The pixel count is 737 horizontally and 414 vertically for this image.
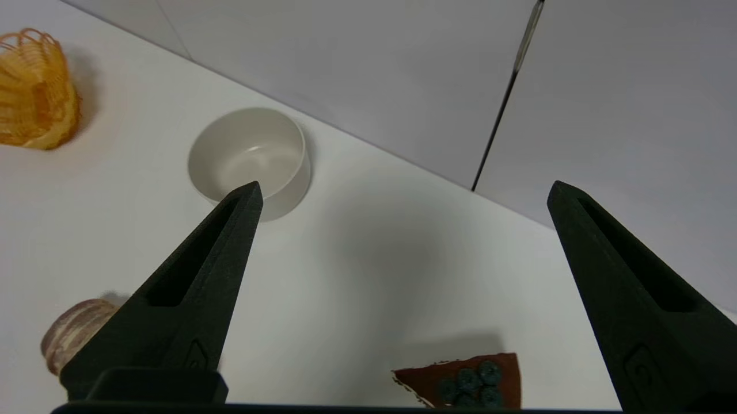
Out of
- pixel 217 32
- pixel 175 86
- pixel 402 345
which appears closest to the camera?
pixel 402 345

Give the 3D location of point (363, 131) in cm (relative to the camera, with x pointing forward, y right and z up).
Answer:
(42.6, -0.9, 9.2)

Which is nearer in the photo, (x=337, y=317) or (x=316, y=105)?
(x=337, y=317)

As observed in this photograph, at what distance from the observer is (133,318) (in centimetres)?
7.3

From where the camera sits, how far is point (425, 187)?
1.355 feet

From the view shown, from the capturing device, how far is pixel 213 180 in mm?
406

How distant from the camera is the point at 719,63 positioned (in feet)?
0.627

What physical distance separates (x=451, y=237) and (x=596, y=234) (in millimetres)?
285

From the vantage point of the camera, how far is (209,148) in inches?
15.88

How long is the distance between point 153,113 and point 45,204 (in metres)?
0.158

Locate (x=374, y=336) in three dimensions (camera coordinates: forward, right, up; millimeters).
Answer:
(334, 3, -111)

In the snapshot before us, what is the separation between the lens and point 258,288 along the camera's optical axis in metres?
0.359

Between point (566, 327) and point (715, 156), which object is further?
point (566, 327)

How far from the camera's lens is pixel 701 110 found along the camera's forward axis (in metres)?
0.213

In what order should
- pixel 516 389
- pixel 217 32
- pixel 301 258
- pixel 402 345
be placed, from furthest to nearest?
1. pixel 217 32
2. pixel 301 258
3. pixel 402 345
4. pixel 516 389

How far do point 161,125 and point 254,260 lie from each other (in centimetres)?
23.3

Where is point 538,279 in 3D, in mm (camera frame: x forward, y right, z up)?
(357, 160, -65)

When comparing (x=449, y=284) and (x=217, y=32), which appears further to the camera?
(x=217, y=32)

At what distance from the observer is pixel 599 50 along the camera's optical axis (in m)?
0.217

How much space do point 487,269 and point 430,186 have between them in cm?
10.9

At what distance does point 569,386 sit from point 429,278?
146 millimetres

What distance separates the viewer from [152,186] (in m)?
0.420

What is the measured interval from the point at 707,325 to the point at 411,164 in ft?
1.196
